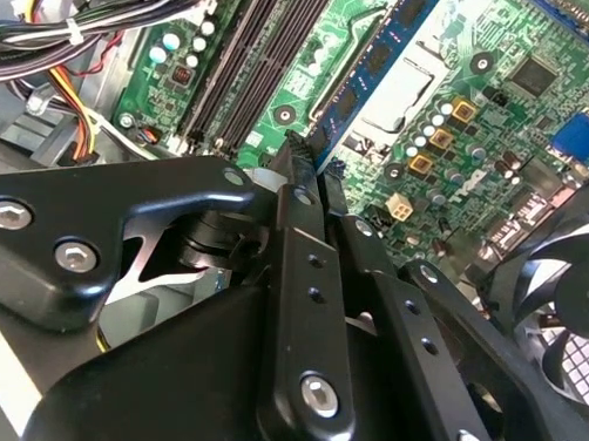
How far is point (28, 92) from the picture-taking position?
0.665 feet

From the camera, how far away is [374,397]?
7.8 cm

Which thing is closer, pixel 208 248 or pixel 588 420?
pixel 208 248

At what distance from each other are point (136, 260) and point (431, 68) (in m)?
0.193

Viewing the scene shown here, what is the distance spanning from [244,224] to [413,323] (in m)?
0.044

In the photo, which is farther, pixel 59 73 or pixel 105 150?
pixel 105 150

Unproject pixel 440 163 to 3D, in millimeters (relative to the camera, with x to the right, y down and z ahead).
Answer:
(85, -33, 275)

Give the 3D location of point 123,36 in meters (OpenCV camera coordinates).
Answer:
(-0.086, -0.092, 0.225)

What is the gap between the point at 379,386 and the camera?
81mm

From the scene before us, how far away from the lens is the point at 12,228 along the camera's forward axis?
6.8cm

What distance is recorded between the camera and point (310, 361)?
6.9 centimetres

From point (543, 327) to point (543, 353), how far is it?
0.013 m

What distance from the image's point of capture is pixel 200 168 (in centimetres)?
10.9

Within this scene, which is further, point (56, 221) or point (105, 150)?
point (105, 150)

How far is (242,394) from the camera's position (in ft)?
0.218

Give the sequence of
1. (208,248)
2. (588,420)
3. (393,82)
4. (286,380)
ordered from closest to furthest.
(286,380), (208,248), (588,420), (393,82)

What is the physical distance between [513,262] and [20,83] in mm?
256

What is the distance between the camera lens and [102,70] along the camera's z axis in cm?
23.2

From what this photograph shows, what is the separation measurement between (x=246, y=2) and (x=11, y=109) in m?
0.120

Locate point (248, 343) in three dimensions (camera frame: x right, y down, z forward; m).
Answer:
(-0.008, 0.020, 0.076)

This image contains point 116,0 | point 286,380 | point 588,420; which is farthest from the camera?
point 588,420

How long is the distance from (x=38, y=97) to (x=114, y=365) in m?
0.187

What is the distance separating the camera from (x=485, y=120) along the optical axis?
0.855 ft
